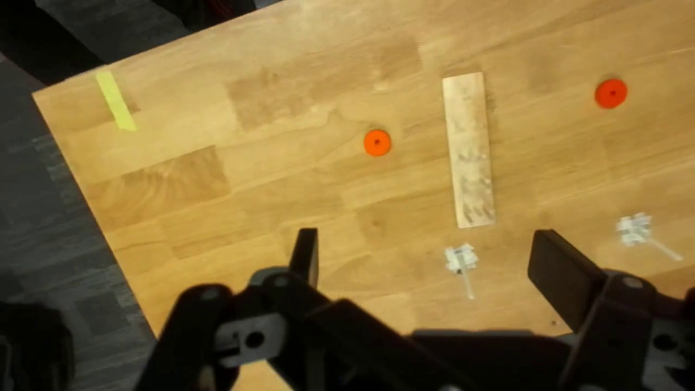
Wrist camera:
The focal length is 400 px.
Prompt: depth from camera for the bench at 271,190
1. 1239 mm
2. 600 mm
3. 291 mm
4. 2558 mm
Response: 2. 600 mm

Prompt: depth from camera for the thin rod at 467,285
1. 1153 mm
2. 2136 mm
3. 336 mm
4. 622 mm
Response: 4. 622 mm

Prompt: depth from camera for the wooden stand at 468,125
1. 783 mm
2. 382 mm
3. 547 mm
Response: 3. 547 mm

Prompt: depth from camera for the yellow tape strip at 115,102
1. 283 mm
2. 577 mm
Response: 2. 577 mm

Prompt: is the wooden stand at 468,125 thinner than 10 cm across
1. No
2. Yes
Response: 2. Yes

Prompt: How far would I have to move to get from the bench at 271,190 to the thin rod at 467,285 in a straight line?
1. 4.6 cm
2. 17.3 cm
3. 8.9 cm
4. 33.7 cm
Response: 4. 33.7 cm

